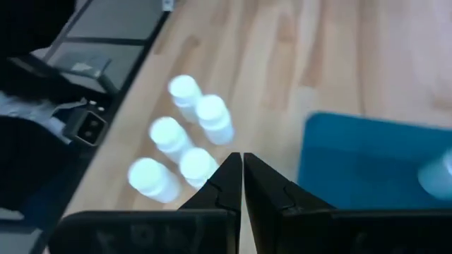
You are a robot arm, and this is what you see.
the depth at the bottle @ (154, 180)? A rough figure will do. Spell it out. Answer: Twenty-five centimetres
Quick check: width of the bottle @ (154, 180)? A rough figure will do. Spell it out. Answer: Four centimetres
